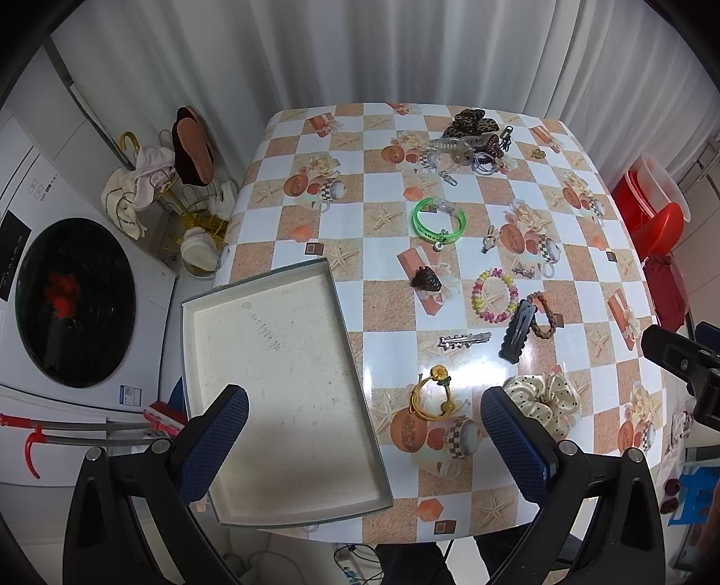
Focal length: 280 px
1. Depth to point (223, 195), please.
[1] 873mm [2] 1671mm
[1]
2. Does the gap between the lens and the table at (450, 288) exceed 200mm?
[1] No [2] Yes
[2]
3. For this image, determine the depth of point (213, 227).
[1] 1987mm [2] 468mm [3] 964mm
[3]
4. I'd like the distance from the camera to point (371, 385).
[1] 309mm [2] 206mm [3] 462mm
[1]
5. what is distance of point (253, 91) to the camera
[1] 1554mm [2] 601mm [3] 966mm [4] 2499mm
[2]
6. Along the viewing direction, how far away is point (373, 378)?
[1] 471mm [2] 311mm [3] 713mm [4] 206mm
[2]
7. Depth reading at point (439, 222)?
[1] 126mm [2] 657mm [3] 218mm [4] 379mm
[4]
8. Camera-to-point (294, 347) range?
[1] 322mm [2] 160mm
[1]
